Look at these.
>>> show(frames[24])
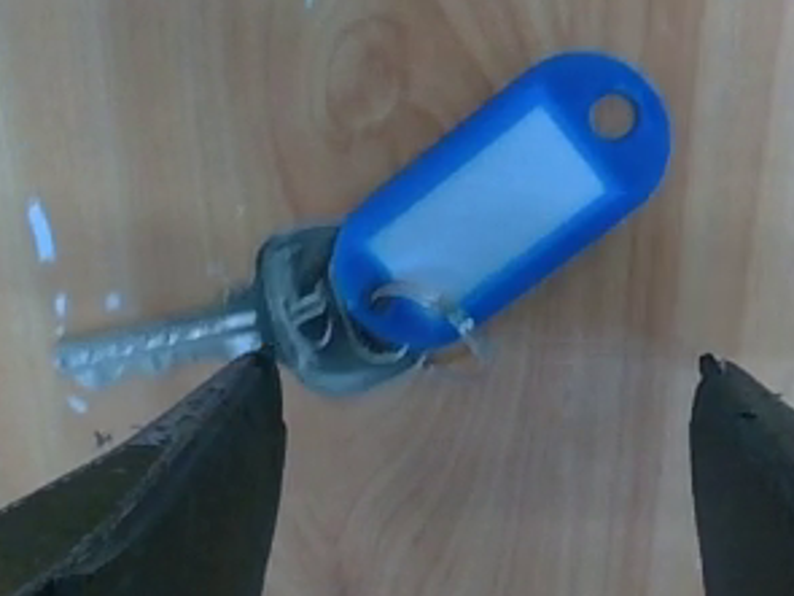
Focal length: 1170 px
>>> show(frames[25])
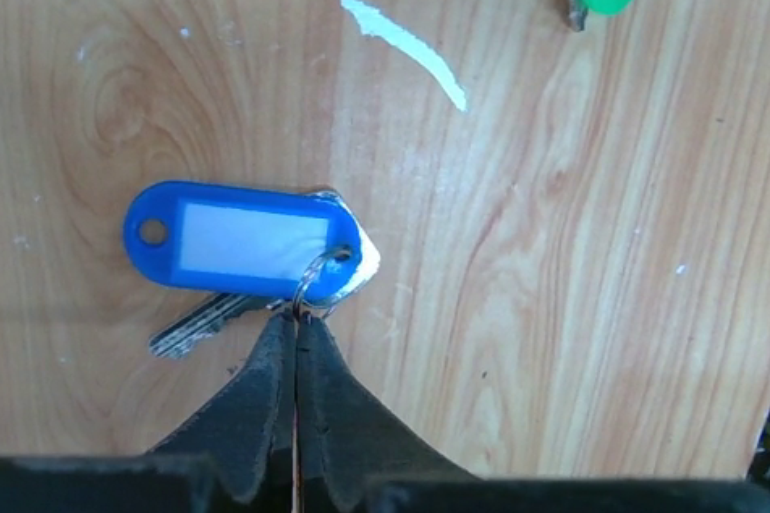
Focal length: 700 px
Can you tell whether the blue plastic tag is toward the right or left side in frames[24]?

right

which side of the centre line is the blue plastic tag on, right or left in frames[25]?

left

